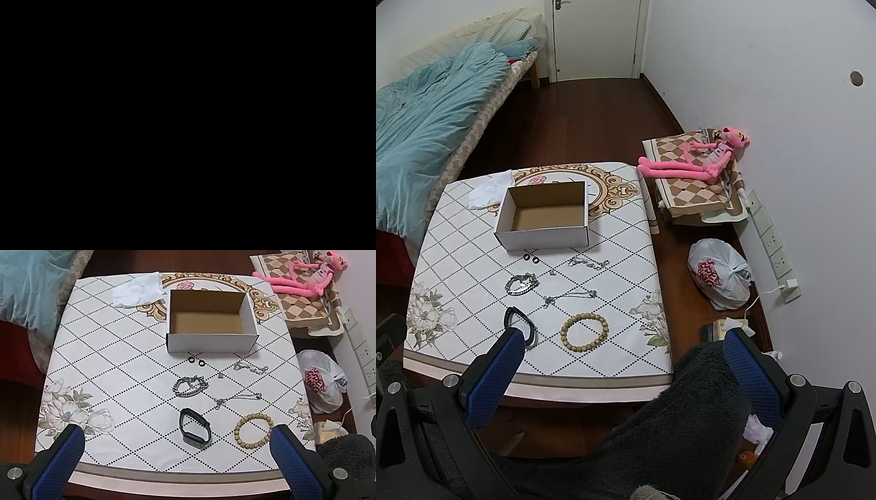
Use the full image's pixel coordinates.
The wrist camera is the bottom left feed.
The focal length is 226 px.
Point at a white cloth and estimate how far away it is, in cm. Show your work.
Location: (139, 290)
Edges: (111, 296), (161, 286)
Span in pixels = sqrt((161 - 111)**2 + (296 - 286)**2) = 51 px
True span ~ 13.2 cm
Distance from the camera = focal length * true span / span in pixels = 226 * 13.2 / 51 = 58.5 cm
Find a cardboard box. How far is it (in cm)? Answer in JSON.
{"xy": [211, 346], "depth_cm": 45.5}
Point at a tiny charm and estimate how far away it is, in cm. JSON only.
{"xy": [220, 374], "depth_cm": 45.6}
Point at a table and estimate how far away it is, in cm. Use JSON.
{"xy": [108, 368], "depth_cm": 45.7}
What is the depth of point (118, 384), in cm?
43.9
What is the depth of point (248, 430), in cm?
40.0
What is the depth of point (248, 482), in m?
0.352
